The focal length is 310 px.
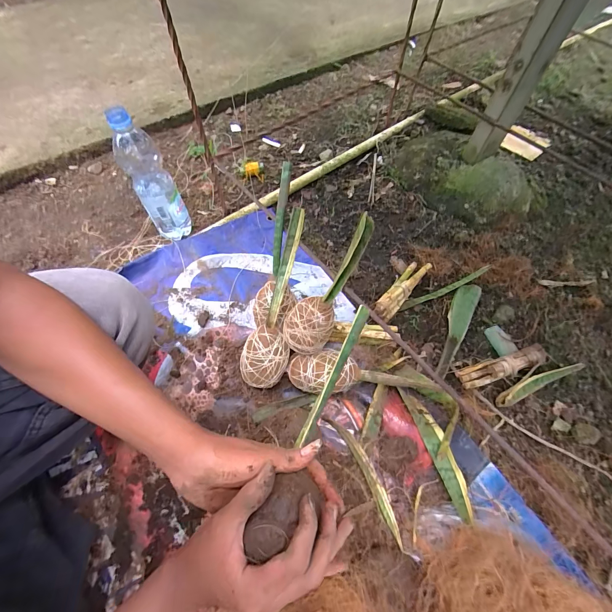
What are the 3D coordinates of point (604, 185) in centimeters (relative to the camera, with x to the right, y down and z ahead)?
(70.9, -28.6, 74.3)

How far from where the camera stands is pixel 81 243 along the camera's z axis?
634mm

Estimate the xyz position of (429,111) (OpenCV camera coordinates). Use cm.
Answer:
(32.8, -51.7, 83.2)

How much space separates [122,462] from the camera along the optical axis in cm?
43.3

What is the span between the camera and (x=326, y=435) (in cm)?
46.3

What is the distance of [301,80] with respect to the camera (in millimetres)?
953

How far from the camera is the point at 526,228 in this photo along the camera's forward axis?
66.7 cm

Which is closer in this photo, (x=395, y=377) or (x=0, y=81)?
(x=395, y=377)

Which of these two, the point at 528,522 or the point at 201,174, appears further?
the point at 201,174

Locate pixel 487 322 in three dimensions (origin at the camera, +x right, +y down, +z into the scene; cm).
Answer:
(32.2, 2.9, 55.5)

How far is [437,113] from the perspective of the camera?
0.826 meters

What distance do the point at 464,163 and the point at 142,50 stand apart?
107.8 centimetres

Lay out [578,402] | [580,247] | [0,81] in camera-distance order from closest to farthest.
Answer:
1. [578,402]
2. [580,247]
3. [0,81]

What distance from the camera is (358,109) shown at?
2.876 ft

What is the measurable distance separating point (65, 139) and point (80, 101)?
181 millimetres

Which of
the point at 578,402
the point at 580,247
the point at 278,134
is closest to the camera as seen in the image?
the point at 578,402

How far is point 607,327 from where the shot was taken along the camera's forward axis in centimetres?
56.0

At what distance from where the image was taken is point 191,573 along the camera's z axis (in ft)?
0.818

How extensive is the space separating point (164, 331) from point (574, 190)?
3.131 ft

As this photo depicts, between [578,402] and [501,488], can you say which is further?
[578,402]

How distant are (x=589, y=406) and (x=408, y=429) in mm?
296

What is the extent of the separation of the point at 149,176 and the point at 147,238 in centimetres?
13.8

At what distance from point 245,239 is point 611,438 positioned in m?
0.684
